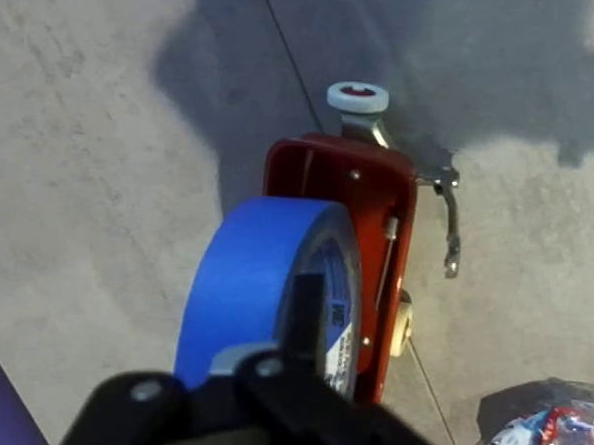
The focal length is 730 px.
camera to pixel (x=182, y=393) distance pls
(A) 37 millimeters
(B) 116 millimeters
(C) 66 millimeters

(B)

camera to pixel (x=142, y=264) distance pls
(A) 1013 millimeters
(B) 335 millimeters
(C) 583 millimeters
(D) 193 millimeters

(B)

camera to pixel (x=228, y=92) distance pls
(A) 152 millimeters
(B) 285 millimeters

(B)

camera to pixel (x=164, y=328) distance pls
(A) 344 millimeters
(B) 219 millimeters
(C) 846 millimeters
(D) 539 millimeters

(A)

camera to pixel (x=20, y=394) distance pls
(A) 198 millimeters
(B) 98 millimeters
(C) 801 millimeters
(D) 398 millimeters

(D)

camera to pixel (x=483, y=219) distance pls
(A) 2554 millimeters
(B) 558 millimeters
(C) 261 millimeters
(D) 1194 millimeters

(C)

